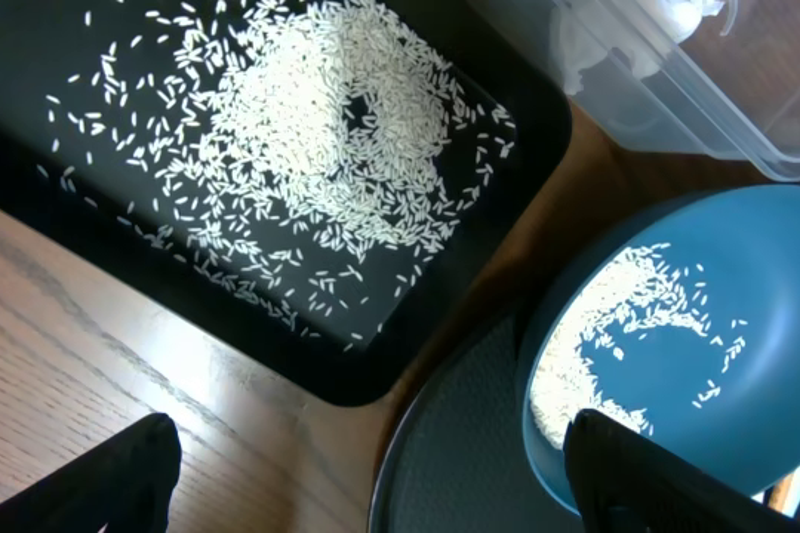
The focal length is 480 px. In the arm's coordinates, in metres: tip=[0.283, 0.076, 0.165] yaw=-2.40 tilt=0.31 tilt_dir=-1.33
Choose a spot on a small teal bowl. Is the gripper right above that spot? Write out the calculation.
Small teal bowl: at (760, 234)
Where the gripper would land: (324, 268)
Gap right in the picture ≈ 0.235 m
Gap up in the picture ≈ 0.022 m
Picture right, in the arm's axes = (cos(yaw), sin(yaw)) = (cos(-2.40), sin(-2.40)) = (-0.737, -0.675)
Picture up, in the arm's axes = (-sin(yaw), cos(yaw)) = (0.675, -0.737)
Move = gap right × picture right + gap up × picture up = 0.235 × (-0.737, -0.675) + 0.022 × (0.675, -0.737) = (-0.158, -0.175) m
Goal = tip + move = (0.283, 0.076) + (-0.158, -0.175) = (0.125, -0.099) m
Distance to move = √((-0.158)² + (-0.175)²) = 0.236 m
Lined up (within 0.02 m)? 0.236 ≥ 0.02, so no
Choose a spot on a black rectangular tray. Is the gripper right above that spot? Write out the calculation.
Black rectangular tray: at (22, 45)
Where the gripper would land: (324, 268)
Gap right in the picture ≈ -0.144 m
Gap up in the picture ≈ 0.111 m
Picture right, in the arm's axes = (cos(yaw), sin(yaw)) = (cos(-2.40), sin(-2.40)) = (-0.737, -0.675)
Picture up, in the arm's axes = (-sin(yaw), cos(yaw)) = (0.675, -0.737)
Move = gap right × picture right + gap up × picture up = -0.144 × (-0.737, -0.675) + 0.111 × (0.675, -0.737) = (0.181, 0.015) m
Goal = tip + move = (0.283, 0.076) + (0.181, 0.015) = (0.464, 0.091) m
Distance to move = √(0.181² + 0.015²) = 0.182 m
Lined up (within 0.02 m)? 0.182 ≥ 0.02, so no
